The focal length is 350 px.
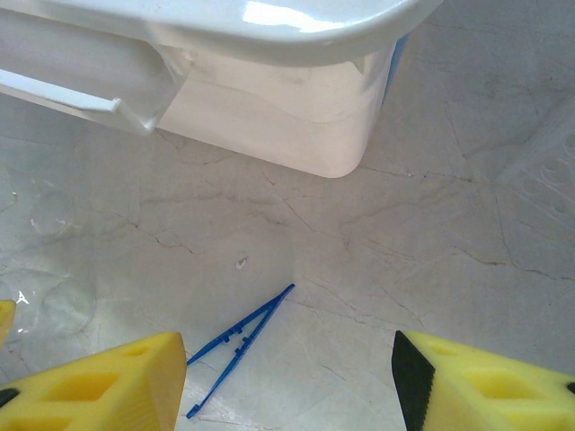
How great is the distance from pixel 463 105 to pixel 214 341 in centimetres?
22.9

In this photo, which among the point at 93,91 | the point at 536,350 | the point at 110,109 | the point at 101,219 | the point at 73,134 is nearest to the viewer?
the point at 110,109

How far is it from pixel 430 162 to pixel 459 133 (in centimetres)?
2.8

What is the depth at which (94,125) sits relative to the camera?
0.30 meters

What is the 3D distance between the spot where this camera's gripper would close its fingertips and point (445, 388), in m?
0.04

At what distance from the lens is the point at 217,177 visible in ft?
0.86

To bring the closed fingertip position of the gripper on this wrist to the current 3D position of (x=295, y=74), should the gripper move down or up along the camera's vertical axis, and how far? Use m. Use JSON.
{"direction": "up", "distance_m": 0.079}

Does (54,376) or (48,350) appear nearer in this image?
(54,376)

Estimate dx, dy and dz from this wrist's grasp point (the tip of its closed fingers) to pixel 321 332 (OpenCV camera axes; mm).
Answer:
(22, 38, 130)

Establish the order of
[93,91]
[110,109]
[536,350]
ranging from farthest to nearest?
[536,350] > [93,91] > [110,109]

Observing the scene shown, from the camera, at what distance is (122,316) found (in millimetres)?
252

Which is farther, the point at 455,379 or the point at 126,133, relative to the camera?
the point at 126,133

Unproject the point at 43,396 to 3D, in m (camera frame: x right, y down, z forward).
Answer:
(-0.042, 0.032, 0.062)

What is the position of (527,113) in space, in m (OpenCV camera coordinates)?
(0.160, -0.067, 0.228)

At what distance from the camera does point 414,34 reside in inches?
10.10

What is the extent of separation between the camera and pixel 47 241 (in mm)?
279

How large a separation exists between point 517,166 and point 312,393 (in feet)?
0.63

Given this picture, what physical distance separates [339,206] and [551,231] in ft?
0.42

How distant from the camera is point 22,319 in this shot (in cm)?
26.8

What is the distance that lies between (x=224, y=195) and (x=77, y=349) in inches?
6.06

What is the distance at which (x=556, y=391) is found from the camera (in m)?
0.06

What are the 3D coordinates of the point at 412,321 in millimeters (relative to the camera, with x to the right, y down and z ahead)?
(79, 63, 214)

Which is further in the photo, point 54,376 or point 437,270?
point 437,270

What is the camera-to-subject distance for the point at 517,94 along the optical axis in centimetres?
23.2

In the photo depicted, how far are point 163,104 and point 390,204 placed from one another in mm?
165

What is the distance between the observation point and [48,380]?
0.07m

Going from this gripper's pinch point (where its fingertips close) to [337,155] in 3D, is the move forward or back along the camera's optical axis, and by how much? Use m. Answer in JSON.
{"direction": "forward", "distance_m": 0.097}
